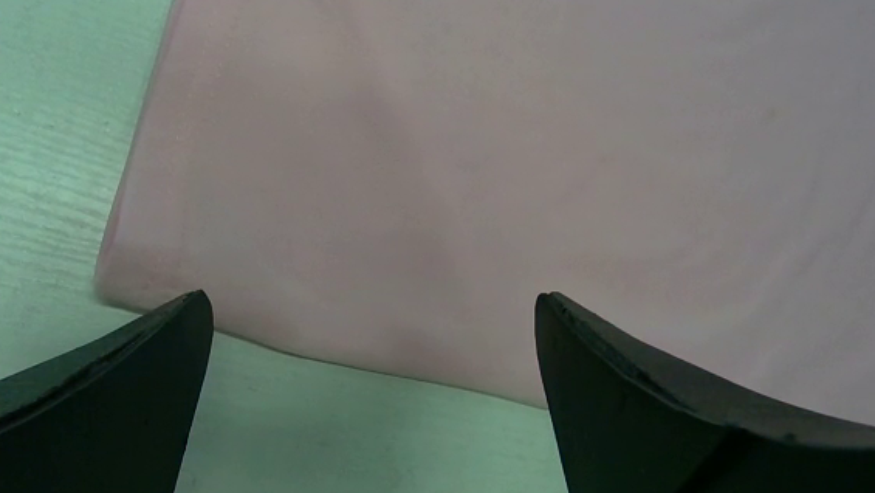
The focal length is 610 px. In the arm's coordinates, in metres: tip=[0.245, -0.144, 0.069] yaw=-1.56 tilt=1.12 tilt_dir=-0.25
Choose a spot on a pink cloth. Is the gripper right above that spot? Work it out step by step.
Pink cloth: at (457, 87)
Where the gripper would land: (306, 312)
Gap right in the picture: about 0.055 m
Gap up in the picture: about 0.085 m
Picture right, in the arm's axes = (cos(yaw), sin(yaw)) = (cos(-1.56), sin(-1.56)) = (0.011, -1.000)
Picture up, in the arm's axes = (-sin(yaw), cos(yaw)) = (1.000, 0.011)
Move = gap right * picture right + gap up * picture up = 0.055 * (0.011, -1.000) + 0.085 * (1.000, 0.011) = (0.086, -0.054) m
New position = tip + move = (0.245, -0.144) + (0.086, -0.054) = (0.331, -0.198) m
Length of the move = sqrt(0.086^2 + (-0.054)^2) = 0.102 m
Lined up (within 0.02 m)? 0.102 >= 0.02, so no
